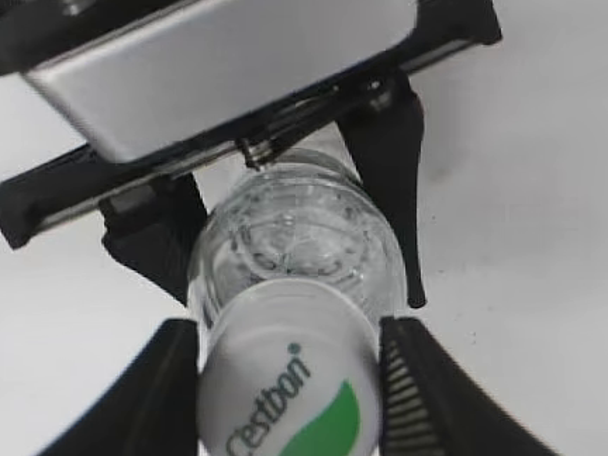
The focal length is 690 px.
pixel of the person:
not in this picture
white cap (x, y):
289,400
